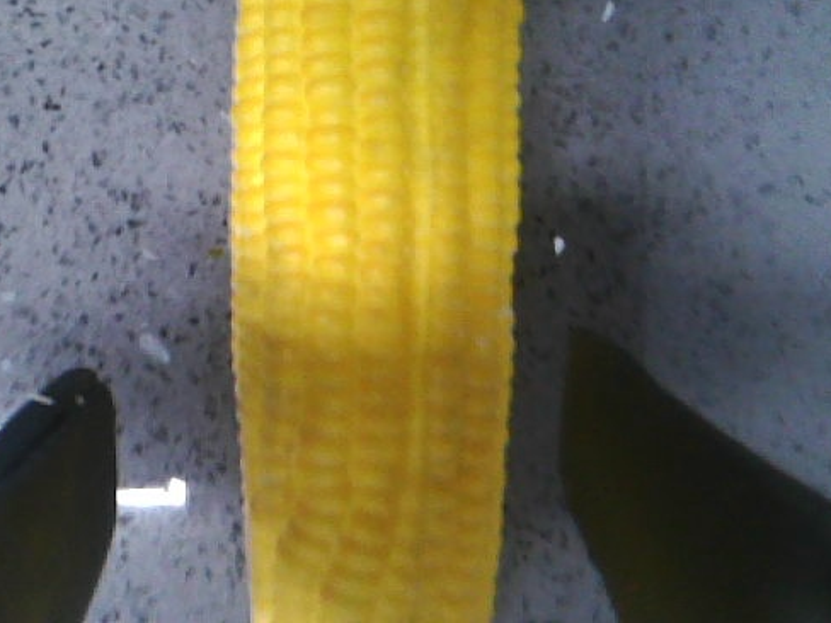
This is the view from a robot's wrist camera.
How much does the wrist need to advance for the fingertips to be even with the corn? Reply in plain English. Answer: Looking down the gripper's axis, the fingertips are behind the corn by 2.5 centimetres.
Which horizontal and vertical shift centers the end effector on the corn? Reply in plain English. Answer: The in-plane displacement between the gripper axis and the corn amounts to 0.4 centimetres to the right and 2.9 centimetres up.
